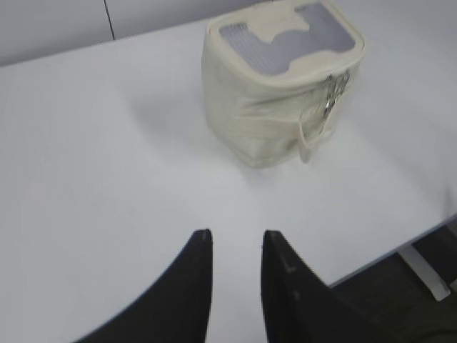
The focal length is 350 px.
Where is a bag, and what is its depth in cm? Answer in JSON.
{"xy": [278, 79], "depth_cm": 38.4}
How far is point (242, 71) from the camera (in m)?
0.39
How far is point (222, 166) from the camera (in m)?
0.48
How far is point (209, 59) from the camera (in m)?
0.43
